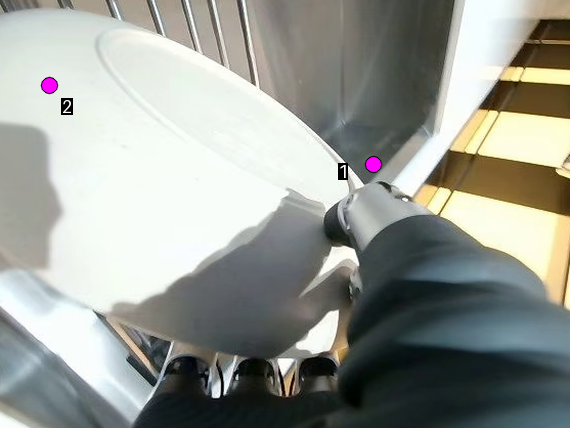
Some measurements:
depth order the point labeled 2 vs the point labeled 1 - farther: point labeled 1
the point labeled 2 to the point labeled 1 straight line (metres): 0.601
